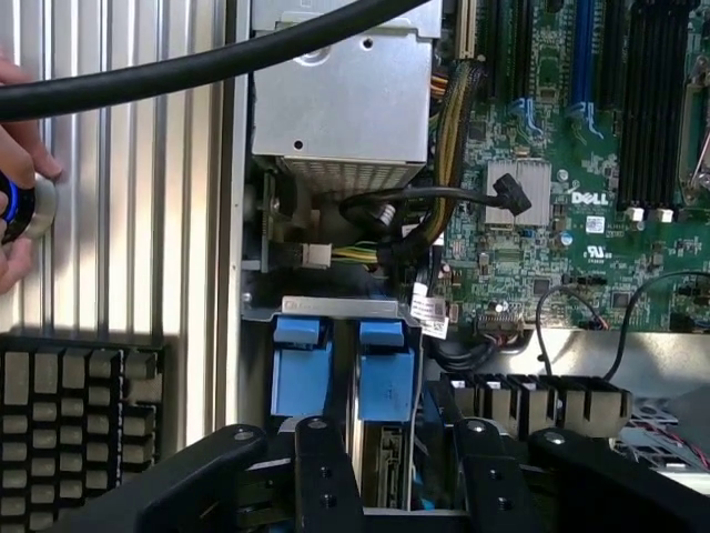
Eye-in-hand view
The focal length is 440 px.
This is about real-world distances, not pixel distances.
The distance of pixel (504, 381) from pixel (124, 121) is about 31 cm.
The camera is separated from pixel (628, 405) by 24 cm.
The z-distance from the camera to pixel (124, 121) is 32 cm.
The depth at pixel (80, 57) is 31 cm.
A string stretched from pixel (80, 57) to pixel (641, 366) would measure 47 cm.
The photo places pixel (621, 337) at a depth of 30 cm.
Pixel (641, 366) is at a depth of 33 cm.
Seen from the camera, pixel (134, 278) lies at a depth of 32 cm.
